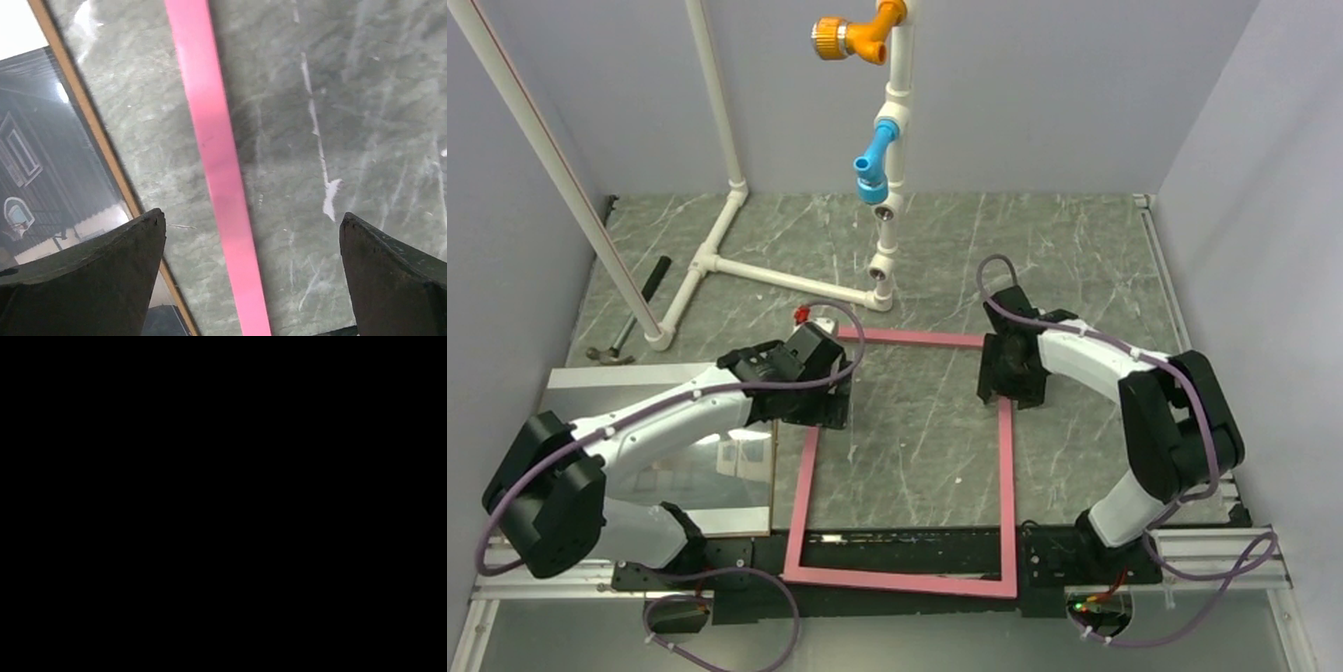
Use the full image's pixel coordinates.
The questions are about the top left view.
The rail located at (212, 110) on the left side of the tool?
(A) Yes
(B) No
A
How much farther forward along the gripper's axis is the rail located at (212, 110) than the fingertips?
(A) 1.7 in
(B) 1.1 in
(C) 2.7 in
C
